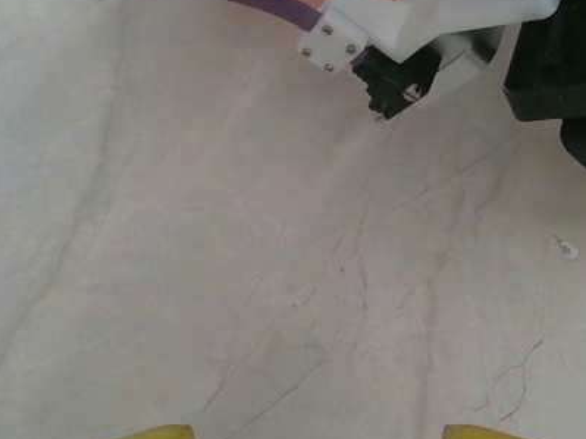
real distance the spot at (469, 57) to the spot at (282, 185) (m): 0.11
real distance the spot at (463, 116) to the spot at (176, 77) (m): 0.15
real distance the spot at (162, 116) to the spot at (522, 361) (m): 0.20
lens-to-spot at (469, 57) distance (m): 0.17
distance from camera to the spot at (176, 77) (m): 0.30
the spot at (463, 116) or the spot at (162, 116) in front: spot at (463, 116)
